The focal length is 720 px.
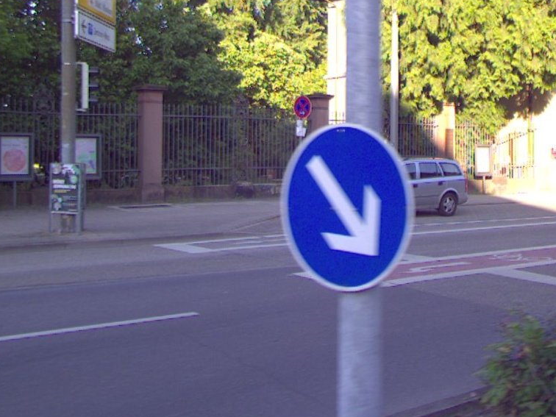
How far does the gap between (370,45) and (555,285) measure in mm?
18602

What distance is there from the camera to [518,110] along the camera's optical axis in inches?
1158

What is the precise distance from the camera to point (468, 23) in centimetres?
2471

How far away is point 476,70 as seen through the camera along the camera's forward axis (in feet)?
83.9

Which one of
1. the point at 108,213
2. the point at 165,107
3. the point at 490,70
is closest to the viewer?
the point at 108,213

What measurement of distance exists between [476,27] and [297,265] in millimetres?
17761

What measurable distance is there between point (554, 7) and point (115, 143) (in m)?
15.0

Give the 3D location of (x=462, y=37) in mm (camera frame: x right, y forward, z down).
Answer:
(6186, 23515, -5510)

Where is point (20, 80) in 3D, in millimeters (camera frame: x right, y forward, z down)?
(-7386, 21254, -3580)

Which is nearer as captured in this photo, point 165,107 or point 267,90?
point 165,107

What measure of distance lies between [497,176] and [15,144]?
57.4 ft

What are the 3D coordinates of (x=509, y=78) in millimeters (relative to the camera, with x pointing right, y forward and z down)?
(8336, 25241, -4474)

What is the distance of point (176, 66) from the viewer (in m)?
21.6

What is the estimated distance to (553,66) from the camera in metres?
24.6

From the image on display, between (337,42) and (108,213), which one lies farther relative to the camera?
(337,42)

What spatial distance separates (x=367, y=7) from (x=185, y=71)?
7.83m

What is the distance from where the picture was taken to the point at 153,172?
66.5 feet

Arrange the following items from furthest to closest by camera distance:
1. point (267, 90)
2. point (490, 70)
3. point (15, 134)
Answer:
point (267, 90)
point (490, 70)
point (15, 134)

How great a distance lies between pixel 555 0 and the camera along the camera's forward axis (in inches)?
909

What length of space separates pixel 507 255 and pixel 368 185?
8142mm

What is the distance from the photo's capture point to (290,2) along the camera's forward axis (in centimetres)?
5372

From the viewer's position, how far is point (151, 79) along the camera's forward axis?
2153 centimetres
